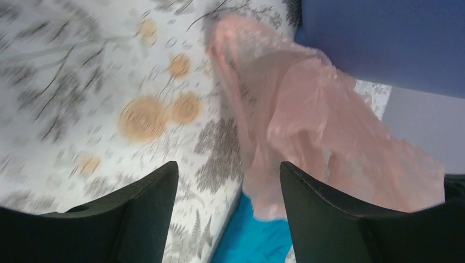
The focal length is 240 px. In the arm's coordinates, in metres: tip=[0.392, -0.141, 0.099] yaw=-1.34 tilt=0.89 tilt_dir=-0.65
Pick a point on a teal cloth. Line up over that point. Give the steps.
Teal cloth: pixel (255, 242)
Going straight down, the gripper lands at: (163, 130)
Offset right in the image ~ 0.114 m
Offset up in the image ~ -0.195 m
Image right, in the arm's axes = (cos(yaw), sin(yaw)) = (cos(-1.34), sin(-1.34)) = (0.229, -0.973)
Image up, in the arm's axes = (-sin(yaw), cos(yaw)) = (0.973, 0.229)
Move = offset right * image right + offset up * image up = 0.114 * (0.229, -0.973) + (-0.195) * (0.973, 0.229) = (-0.164, -0.156) m
New position = tip + move = (0.392, -0.141) + (-0.164, -0.156) = (0.228, -0.297) m
Length of the move = sqrt((-0.164)**2 + (-0.156)**2) = 0.226 m
Lined up already (within 0.02 m)? 0.226 >= 0.02, so no
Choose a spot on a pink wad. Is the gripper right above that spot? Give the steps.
Pink wad: pixel (308, 124)
Going straight down, the gripper lands at: (163, 130)
Offset right in the image ~ 0.092 m
Offset up in the image ~ 0.006 m
Image right, in the arm's axes = (cos(yaw), sin(yaw)) = (cos(-1.34), sin(-1.34)) = (0.229, -0.973)
Image up, in the arm's axes = (-sin(yaw), cos(yaw)) = (0.973, 0.229)
Move = offset right * image right + offset up * image up = 0.092 * (0.229, -0.973) + 0.006 * (0.973, 0.229) = (0.027, -0.088) m
New position = tip + move = (0.392, -0.141) + (0.027, -0.088) = (0.419, -0.229) m
Length of the move = sqrt(0.027**2 + (-0.088)**2) = 0.092 m
Lined up (within 0.02 m)? 0.092 >= 0.02, so no
